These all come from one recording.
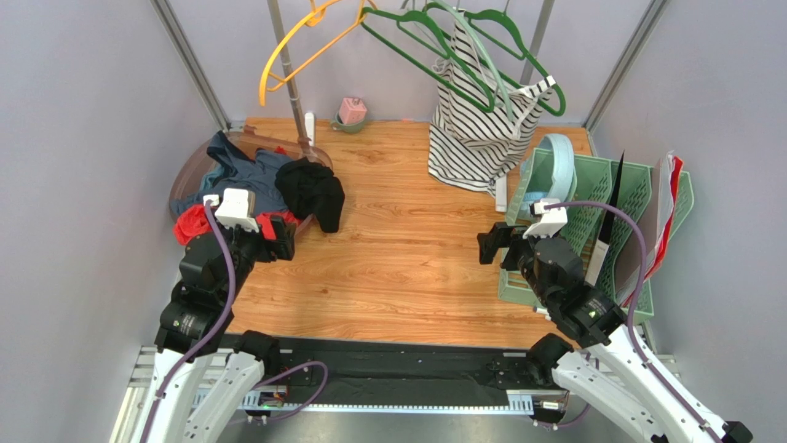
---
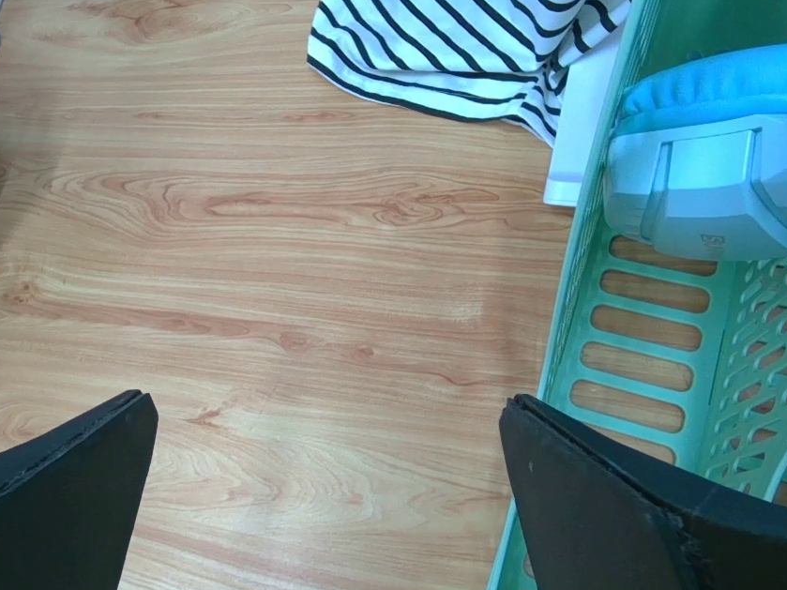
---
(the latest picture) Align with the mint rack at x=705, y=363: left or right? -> right
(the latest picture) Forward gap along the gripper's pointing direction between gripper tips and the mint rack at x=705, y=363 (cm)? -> 11.3
